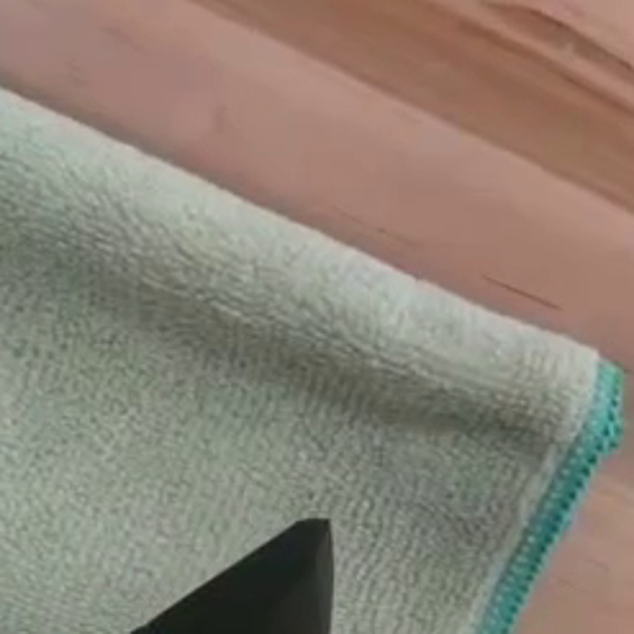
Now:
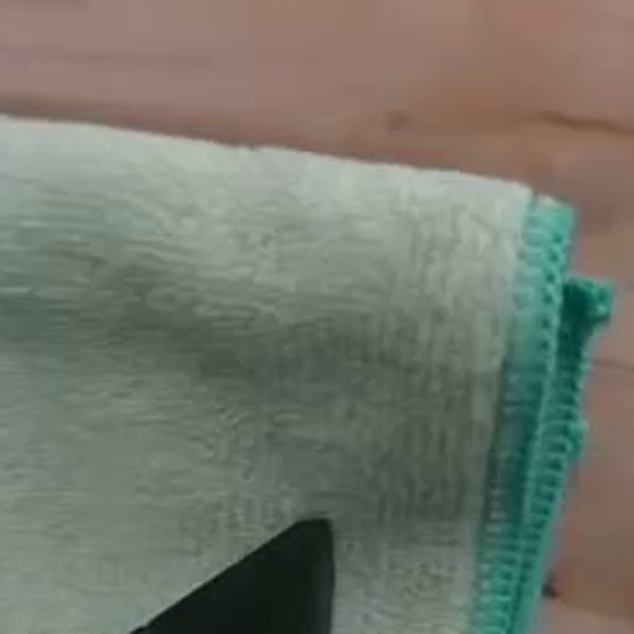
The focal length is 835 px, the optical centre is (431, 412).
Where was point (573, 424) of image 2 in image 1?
out of view
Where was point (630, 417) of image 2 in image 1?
out of view
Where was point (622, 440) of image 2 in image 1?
out of view
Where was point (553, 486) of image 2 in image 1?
out of view
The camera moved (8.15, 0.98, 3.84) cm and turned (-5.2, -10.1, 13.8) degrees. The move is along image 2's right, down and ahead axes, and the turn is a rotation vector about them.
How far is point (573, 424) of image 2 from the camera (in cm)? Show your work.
In image 1: out of view, so can't triangulate
Estimated depth ≈ 10.8 cm
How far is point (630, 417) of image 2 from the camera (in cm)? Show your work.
In image 1: out of view, so can't triangulate
Estimated depth ≈ 11.1 cm
